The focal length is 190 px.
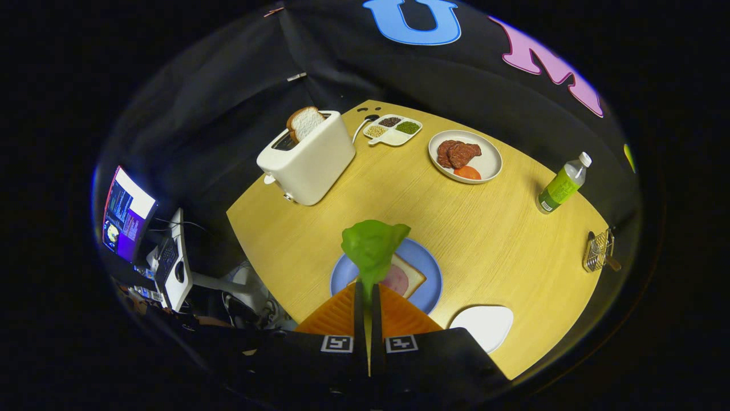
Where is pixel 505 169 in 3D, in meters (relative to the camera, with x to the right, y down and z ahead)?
(0.365, -0.135, 0.394)

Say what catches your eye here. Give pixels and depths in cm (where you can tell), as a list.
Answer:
- monitor (125, 214)
- white toaster (308, 160): 34.6 cm
- empty white tray (485, 326): 23.6 cm
- blue plate (429, 291): 29.0 cm
- green bottle (562, 185)
- white plate (490, 165): 40.0 cm

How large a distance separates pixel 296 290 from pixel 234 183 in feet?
2.732

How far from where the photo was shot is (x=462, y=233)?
346 mm

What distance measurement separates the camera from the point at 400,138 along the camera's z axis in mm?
493

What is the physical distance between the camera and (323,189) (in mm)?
429

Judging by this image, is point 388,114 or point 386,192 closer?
point 386,192

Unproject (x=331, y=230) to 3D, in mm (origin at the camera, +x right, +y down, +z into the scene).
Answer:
(-85, 45, 402)

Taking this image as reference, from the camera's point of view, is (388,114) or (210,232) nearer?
(388,114)

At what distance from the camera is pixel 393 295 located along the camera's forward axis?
124 millimetres

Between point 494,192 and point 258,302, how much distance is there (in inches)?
55.83

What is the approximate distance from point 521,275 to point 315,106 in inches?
47.57

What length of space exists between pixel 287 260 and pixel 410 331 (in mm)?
374

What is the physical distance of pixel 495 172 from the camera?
37.8 cm

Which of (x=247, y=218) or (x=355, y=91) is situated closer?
(x=247, y=218)

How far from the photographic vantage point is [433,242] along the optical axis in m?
0.350

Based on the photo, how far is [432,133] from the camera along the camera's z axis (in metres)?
0.505

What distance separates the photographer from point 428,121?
544 mm
